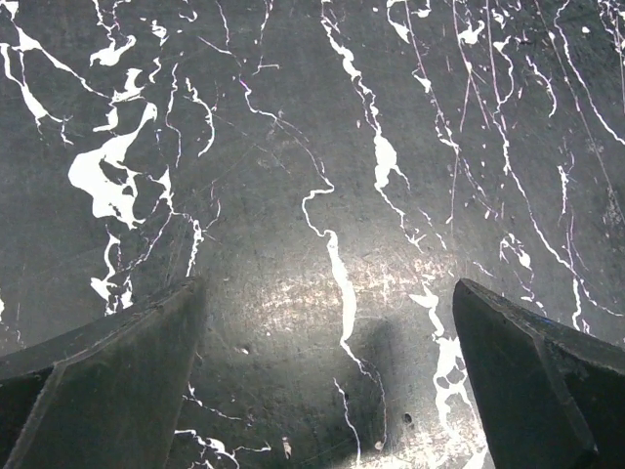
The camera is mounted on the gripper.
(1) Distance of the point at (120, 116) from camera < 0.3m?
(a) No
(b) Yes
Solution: b
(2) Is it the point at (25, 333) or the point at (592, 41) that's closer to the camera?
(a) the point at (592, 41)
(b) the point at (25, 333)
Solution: b
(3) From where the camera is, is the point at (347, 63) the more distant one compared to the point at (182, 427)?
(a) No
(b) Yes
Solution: b
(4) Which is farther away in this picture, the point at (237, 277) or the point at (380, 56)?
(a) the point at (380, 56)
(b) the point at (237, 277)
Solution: a
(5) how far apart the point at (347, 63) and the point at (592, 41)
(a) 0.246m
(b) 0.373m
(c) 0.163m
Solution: c
